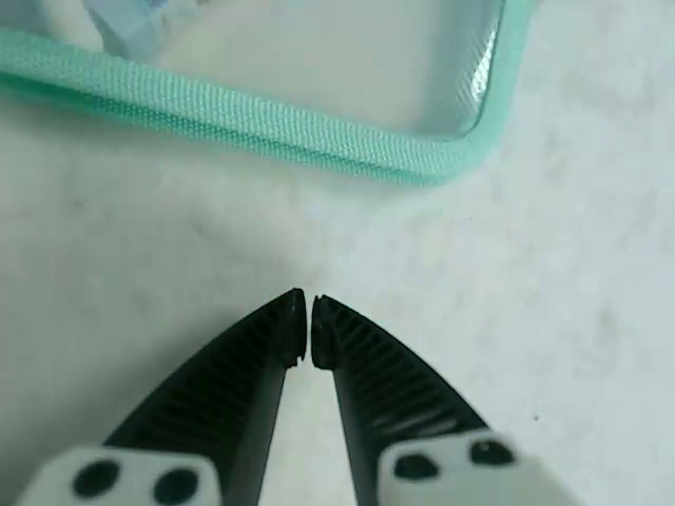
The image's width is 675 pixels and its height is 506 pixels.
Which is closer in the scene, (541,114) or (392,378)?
(392,378)

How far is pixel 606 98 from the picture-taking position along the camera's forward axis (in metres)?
0.185

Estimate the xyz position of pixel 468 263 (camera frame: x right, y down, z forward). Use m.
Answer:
(0.043, 0.003, 0.169)

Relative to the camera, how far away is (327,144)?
155mm

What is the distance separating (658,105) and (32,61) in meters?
0.221

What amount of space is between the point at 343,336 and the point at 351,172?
0.069 m

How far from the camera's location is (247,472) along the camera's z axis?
0.089 m

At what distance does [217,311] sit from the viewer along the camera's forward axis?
0.508 ft

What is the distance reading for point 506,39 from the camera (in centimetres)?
17.3

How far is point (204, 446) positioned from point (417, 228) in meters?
0.105

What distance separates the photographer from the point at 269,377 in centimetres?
10.7

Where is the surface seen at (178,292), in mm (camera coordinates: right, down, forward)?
(-55, 13, 154)

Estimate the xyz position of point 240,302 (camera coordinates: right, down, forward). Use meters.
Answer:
(-0.036, 0.016, 0.156)

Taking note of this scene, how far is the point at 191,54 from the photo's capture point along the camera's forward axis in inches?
6.30

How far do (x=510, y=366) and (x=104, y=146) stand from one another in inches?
6.13

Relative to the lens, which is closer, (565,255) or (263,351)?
(263,351)

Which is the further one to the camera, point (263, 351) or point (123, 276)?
point (123, 276)

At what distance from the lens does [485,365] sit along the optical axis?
0.545ft

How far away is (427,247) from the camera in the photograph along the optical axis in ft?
0.550

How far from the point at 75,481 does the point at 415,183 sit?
130 millimetres

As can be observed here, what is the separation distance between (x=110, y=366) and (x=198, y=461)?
8.6 centimetres
